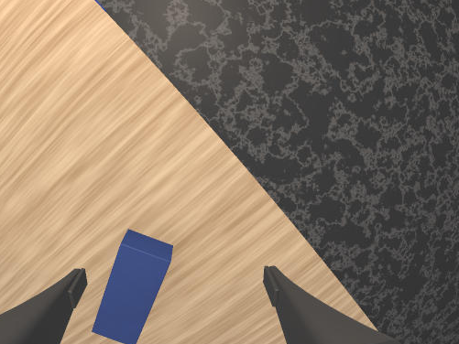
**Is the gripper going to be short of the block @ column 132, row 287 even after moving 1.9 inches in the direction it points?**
Yes.

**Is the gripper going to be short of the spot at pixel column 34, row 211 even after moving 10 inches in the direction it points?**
No.

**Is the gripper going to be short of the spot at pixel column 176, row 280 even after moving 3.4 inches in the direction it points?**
Yes.

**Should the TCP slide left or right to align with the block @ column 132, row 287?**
Left for the block @ column 132, row 287.

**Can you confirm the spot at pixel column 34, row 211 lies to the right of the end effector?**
No.

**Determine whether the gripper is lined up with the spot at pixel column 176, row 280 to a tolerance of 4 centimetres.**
No.

